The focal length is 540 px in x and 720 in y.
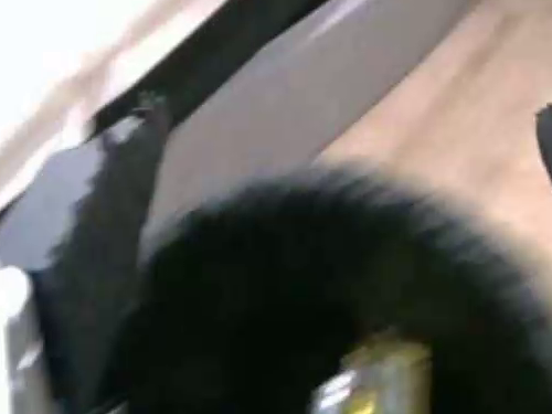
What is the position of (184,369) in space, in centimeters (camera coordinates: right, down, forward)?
(-5.1, 6.8, 31.7)

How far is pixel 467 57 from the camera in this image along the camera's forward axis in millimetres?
1023

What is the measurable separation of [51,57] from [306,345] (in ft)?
1.391

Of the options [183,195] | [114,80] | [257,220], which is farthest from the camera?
[183,195]

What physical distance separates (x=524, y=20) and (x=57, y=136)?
2.904 ft

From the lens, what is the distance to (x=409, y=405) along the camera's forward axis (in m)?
0.353

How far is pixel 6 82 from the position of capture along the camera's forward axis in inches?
23.17

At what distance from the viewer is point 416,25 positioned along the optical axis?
1015mm

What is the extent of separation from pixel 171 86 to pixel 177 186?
0.130 m

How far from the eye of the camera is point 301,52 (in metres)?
0.895

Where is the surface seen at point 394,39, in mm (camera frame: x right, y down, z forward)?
(228, -241, 993)

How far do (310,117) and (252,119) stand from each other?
4.62 inches

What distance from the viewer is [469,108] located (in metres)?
0.931

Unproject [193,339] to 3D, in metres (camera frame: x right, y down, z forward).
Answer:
(-0.046, 0.055, 0.315)

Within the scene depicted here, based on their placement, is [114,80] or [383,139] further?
[383,139]

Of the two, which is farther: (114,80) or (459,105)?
(459,105)

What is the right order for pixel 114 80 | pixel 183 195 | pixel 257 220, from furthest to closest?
pixel 183 195 > pixel 114 80 > pixel 257 220

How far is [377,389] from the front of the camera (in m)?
0.361

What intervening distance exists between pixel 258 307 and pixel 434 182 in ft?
1.933

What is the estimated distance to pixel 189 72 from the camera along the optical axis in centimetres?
80.8

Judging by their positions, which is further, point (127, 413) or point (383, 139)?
point (383, 139)

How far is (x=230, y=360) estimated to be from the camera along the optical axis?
0.332 m

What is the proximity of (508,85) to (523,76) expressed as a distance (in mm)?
34
